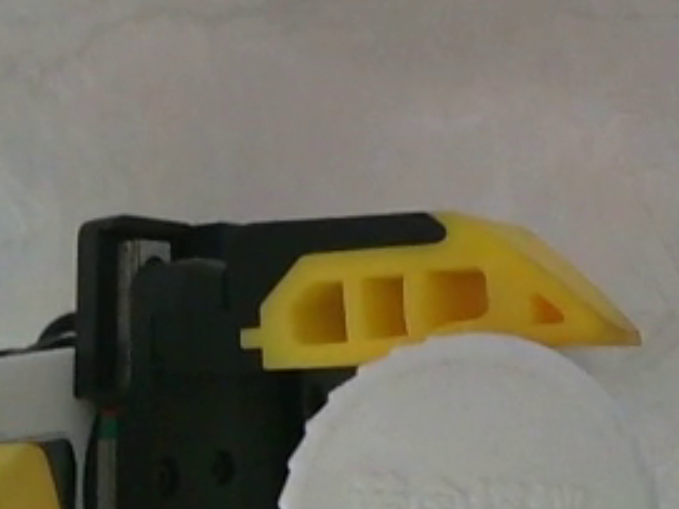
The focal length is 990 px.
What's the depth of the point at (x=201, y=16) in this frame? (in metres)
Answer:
around 0.471 m
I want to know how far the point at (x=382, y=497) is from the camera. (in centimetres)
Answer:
around 10.6 cm
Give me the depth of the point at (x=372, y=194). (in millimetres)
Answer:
around 427 mm
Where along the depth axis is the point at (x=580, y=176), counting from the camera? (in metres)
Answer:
around 0.379 m
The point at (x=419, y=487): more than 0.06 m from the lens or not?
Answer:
yep
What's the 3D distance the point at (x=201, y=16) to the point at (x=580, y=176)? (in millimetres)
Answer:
around 203 mm
